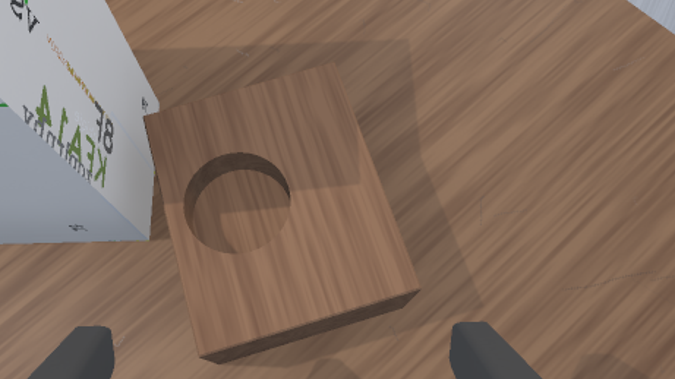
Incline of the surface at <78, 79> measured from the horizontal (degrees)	90
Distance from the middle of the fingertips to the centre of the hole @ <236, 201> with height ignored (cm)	4.4
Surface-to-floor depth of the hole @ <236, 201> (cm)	1.3
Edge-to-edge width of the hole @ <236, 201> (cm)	3.0
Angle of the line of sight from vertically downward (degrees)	21
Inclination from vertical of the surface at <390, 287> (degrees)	89
